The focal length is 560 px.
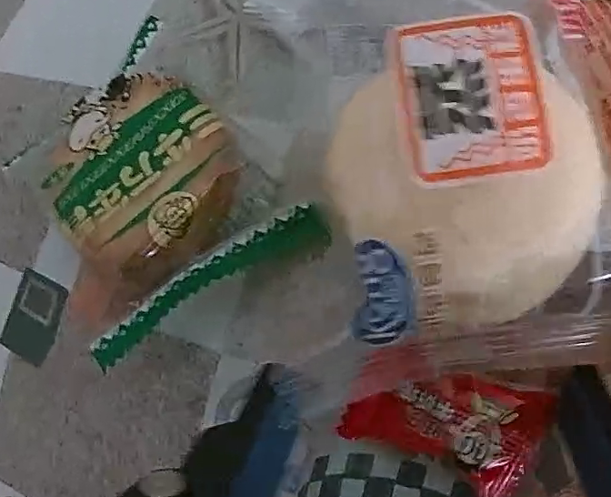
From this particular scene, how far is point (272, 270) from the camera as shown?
11.7cm

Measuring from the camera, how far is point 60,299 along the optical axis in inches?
4.99

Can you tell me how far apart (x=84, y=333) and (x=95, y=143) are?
0.046 m

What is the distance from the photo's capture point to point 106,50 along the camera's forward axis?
5.66 inches

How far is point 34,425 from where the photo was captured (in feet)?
0.393

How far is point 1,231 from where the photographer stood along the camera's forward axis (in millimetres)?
136

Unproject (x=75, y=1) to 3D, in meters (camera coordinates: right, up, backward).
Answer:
(-0.076, 0.075, -0.154)

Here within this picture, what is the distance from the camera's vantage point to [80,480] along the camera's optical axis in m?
0.114

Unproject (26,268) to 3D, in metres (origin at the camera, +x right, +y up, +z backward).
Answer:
(-0.072, -0.005, -0.131)

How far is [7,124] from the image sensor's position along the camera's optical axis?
146 mm

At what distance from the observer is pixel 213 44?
0.136 meters

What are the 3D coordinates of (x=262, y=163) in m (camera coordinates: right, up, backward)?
(-0.010, 0.019, -0.124)

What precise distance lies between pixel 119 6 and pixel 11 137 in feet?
0.160

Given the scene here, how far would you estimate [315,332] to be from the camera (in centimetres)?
11.2

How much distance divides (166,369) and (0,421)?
0.052m

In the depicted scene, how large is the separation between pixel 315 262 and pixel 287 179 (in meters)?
0.020
